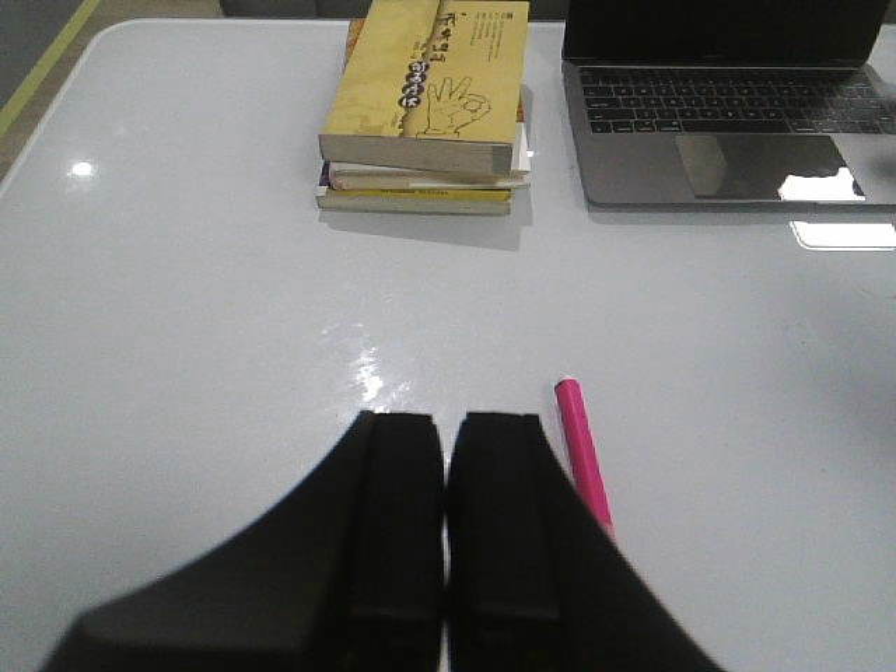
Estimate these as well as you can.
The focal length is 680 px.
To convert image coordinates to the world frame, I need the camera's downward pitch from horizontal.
53°
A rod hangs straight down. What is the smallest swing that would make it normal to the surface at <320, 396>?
0°
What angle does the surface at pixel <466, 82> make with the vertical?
87°
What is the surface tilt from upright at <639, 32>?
10°
